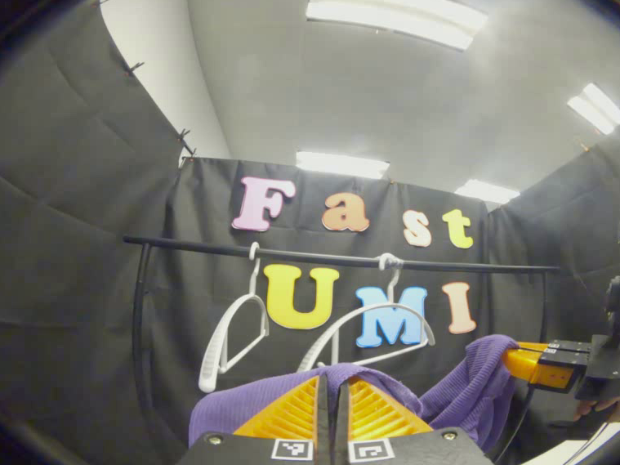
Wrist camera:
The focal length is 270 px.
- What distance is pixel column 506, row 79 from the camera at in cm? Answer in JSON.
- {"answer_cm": 127.8}
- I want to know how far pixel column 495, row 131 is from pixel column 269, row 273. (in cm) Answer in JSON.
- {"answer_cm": 256.7}
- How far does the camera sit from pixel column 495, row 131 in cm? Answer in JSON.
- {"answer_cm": 193.4}
